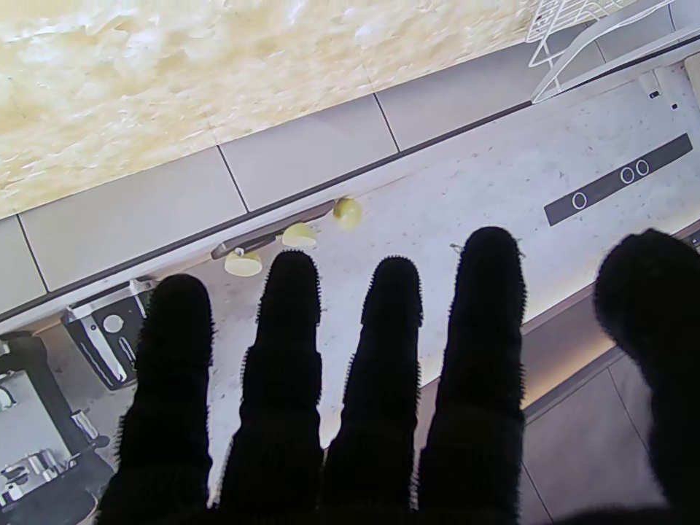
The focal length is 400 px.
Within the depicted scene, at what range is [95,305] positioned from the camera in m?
0.444

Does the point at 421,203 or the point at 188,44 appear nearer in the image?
the point at 188,44

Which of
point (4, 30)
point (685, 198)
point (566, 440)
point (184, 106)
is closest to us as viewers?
point (4, 30)

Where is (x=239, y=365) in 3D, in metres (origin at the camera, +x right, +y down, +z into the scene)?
(-0.139, 0.130, 0.508)

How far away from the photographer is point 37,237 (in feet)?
1.442

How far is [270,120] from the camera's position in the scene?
1.598 ft

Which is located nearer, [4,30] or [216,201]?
[4,30]

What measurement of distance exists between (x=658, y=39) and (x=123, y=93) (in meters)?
0.940

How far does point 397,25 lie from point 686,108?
75.8 centimetres

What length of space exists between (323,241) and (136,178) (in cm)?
23.4

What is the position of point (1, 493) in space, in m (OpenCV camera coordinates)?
(-0.352, 0.234, 0.406)

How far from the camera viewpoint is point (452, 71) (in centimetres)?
60.5

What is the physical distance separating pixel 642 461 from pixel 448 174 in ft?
2.129

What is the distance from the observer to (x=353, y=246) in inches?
21.90

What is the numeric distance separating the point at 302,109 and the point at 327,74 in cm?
7.7

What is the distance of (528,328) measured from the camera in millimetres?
659

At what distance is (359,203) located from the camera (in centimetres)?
56.1

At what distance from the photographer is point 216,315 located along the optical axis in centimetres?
49.5

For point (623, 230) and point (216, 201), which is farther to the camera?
point (623, 230)

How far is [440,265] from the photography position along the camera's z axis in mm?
601

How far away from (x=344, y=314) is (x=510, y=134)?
402 millimetres

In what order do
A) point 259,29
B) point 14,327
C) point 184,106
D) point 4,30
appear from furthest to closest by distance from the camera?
point 14,327
point 184,106
point 259,29
point 4,30

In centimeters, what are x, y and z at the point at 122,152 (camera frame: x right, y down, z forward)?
(-22.3, -10.8, 39.5)
